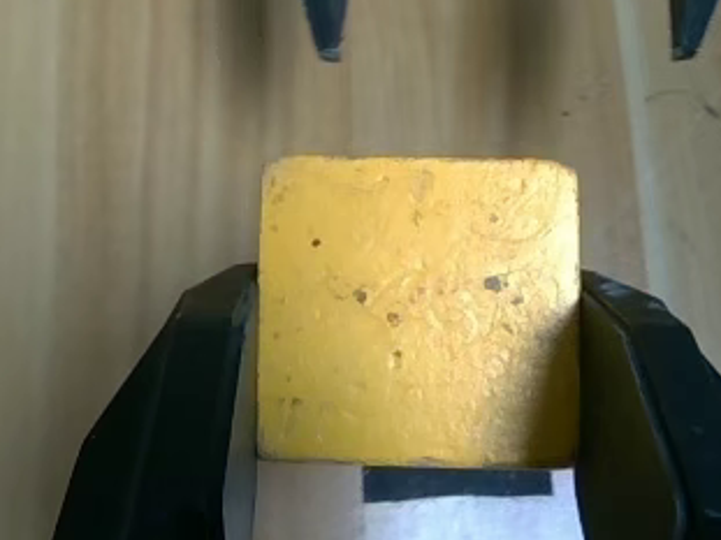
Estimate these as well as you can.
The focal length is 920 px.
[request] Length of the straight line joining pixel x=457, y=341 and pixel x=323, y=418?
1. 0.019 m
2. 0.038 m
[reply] 1
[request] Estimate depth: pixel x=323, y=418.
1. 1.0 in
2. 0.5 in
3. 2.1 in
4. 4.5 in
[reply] 4
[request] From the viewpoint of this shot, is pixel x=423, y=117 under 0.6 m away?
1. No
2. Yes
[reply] 2
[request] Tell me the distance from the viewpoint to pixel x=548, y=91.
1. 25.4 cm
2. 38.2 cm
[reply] 1
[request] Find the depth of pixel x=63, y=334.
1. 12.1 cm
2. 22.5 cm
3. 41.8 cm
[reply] 2
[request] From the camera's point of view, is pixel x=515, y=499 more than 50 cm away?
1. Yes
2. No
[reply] 2
